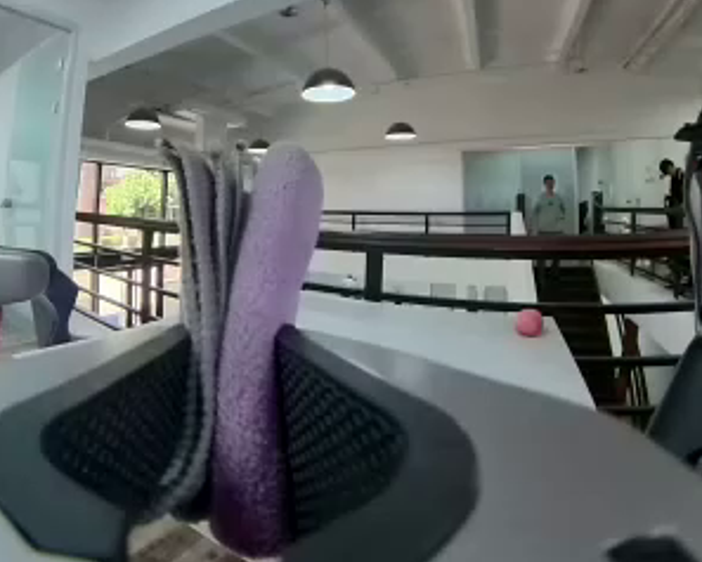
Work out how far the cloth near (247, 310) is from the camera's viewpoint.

Approximately 10.5 cm

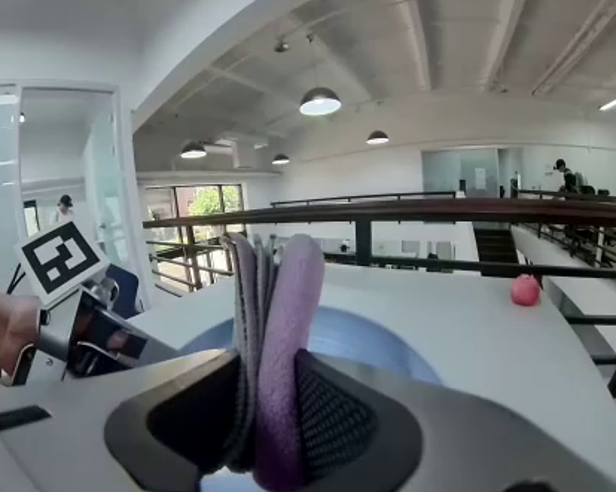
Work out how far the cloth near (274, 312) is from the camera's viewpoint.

Approximately 10.0 cm

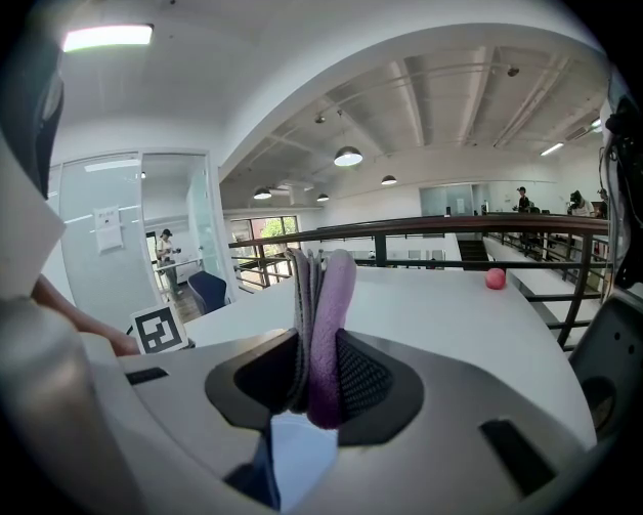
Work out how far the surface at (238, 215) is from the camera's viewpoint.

Approximately 504.0 cm

